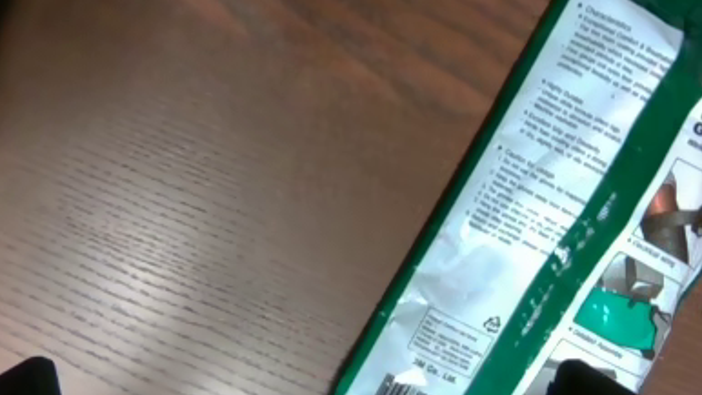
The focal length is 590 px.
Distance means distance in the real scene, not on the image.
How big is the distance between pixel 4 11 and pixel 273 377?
0.675 feet

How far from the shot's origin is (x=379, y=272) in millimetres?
283

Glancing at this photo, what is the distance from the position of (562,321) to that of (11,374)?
0.249m

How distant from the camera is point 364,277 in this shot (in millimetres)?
283

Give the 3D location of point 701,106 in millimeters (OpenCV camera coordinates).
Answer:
(152, -40, 269)

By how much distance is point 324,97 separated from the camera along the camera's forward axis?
0.260 m

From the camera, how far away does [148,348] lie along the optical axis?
277 millimetres

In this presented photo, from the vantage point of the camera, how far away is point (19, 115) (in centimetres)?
24.5

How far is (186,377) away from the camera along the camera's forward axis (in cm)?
28.3

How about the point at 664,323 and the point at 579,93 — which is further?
the point at 664,323

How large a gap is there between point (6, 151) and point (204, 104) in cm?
9.1

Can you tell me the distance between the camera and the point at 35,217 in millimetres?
256

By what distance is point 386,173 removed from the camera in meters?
0.272

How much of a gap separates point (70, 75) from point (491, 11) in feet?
0.608

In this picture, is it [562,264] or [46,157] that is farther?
[562,264]

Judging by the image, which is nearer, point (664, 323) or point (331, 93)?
point (331, 93)

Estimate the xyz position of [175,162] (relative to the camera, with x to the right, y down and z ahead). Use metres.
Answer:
(-0.079, -0.015, 0.259)

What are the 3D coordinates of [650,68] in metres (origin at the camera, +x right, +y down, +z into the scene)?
(0.128, -0.056, 0.263)

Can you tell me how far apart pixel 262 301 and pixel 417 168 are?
9.5cm

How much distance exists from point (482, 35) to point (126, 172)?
16.9cm

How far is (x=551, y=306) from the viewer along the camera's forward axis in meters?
0.280
